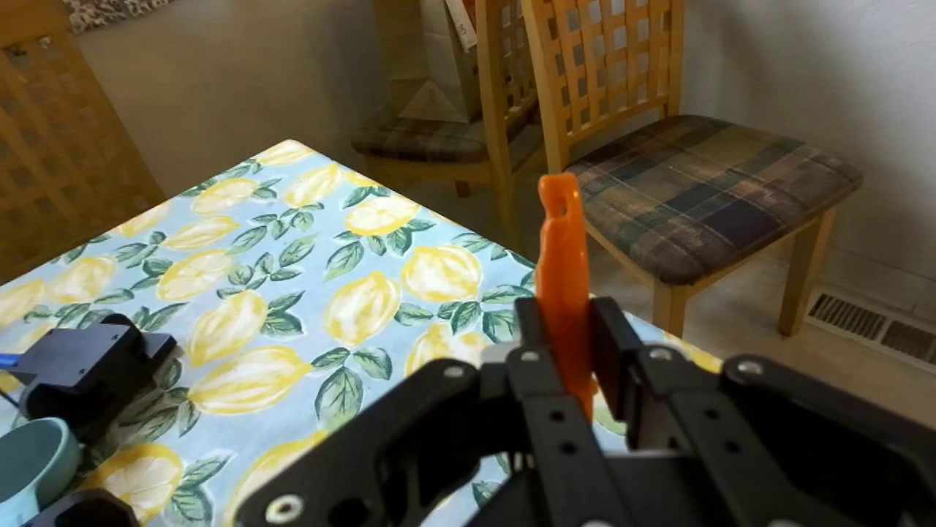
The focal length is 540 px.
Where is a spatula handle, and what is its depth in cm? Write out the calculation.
Position in the image: (563, 293)
Endpoints: (537, 299), (589, 296)
Size in pixels = √((589 - 537)² + (299 - 296)²) = 52 px
Actual size ≈ 1.6 cm
Distance = focal length · actual size / size in pixels = 540 · 1.6 / 52 = 16.6 cm
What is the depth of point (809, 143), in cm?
123.3
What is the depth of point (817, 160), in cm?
99.6
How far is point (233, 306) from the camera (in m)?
0.496
